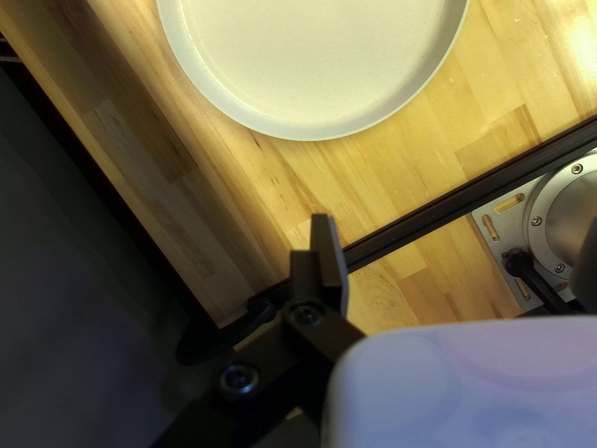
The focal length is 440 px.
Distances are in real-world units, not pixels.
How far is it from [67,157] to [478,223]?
45.6cm

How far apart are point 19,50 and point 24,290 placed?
216 millimetres

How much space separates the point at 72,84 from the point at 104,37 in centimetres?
5.3

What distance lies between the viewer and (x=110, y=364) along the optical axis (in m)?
0.416

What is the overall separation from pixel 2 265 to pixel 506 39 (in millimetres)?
476

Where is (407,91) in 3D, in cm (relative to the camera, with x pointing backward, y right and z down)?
(-38.4, 9.2, -11.3)

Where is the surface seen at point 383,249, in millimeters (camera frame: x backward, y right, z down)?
(-436, 83, 25)

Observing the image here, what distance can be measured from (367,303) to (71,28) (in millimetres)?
380

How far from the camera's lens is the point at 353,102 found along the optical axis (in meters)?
0.395

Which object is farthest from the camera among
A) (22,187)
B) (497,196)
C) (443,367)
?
(22,187)

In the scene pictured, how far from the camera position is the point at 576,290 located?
0.503ft

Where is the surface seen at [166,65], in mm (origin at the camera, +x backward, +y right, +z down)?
(-391, -118, -141)

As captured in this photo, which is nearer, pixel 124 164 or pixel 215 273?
pixel 124 164

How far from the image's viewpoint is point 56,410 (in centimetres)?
34.8

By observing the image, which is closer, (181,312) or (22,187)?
(22,187)

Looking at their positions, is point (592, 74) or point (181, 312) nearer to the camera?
point (592, 74)

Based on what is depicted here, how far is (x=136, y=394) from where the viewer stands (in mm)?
423

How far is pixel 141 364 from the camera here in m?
0.446

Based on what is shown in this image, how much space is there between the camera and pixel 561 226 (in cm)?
39.4

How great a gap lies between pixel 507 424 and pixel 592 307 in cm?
10.4

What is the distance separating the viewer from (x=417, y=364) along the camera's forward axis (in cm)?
7.3

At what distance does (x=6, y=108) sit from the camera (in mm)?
477

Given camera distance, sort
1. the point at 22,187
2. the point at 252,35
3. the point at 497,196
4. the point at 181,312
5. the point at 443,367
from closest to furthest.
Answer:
the point at 443,367 < the point at 252,35 < the point at 497,196 < the point at 22,187 < the point at 181,312
